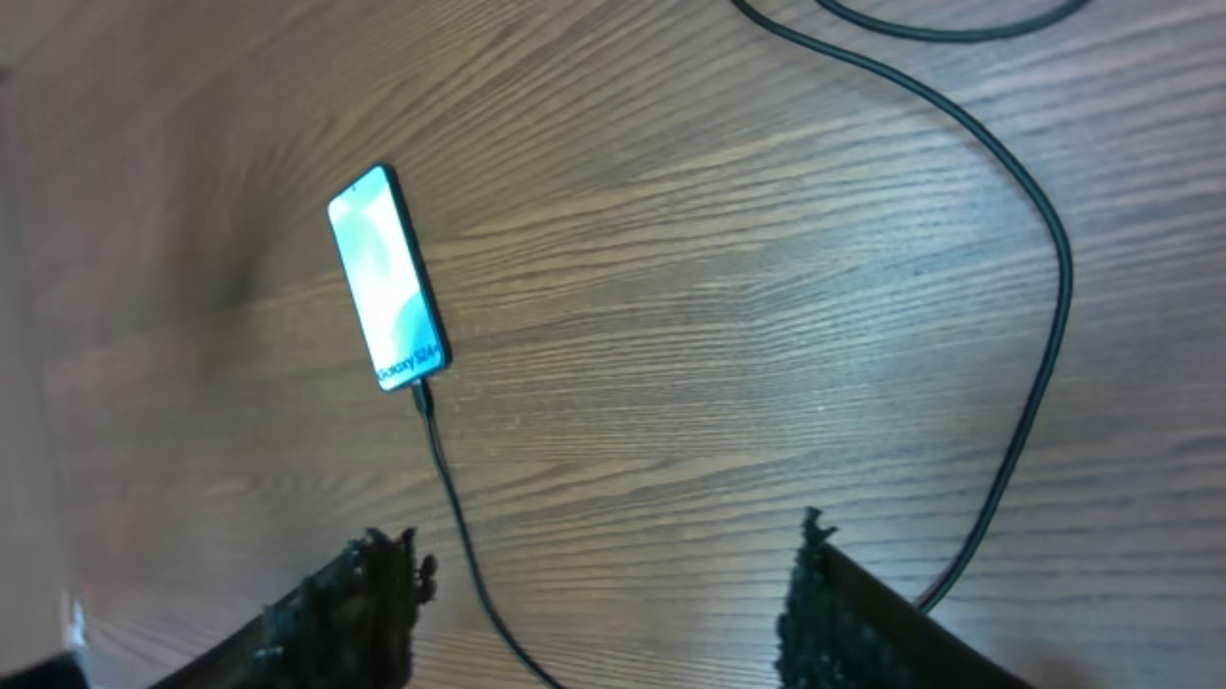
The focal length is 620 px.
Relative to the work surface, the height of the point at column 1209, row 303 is 0.0 cm.
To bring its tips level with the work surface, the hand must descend 24.6 cm.
